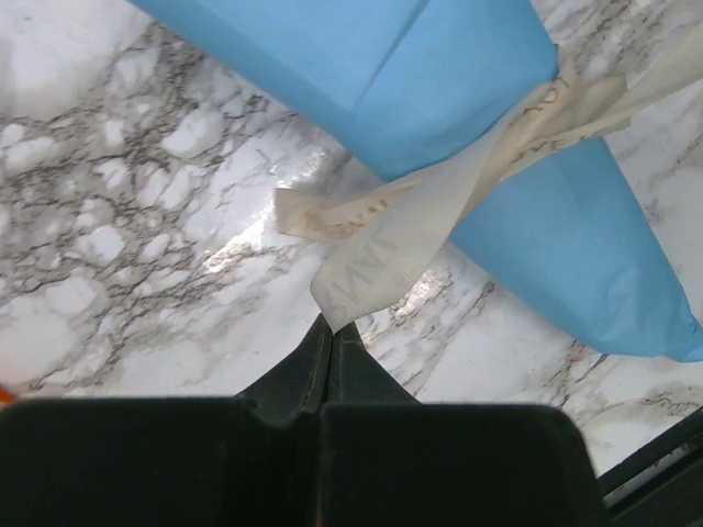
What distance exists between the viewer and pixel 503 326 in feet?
0.94

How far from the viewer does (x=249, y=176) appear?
10.35 inches

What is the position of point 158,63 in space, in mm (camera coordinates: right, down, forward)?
(-114, -119, 247)

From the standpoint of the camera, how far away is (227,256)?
0.901ft

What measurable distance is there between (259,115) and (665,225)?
263mm

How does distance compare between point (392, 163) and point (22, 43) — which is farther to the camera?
point (22, 43)

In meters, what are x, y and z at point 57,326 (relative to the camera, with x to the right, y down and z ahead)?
(-0.199, 0.039, 0.285)

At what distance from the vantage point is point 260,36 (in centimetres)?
17.0

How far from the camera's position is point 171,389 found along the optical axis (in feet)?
0.97

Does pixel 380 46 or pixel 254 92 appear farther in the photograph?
pixel 254 92

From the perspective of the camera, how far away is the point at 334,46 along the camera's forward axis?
175mm

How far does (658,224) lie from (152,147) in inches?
12.58

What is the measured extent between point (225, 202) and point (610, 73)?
242 mm

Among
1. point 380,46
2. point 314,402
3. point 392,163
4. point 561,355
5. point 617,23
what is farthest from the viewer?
point 561,355

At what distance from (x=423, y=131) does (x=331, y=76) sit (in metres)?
0.05

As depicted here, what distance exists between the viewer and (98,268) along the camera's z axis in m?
0.28

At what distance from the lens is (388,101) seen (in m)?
0.18

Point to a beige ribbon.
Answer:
(439, 208)
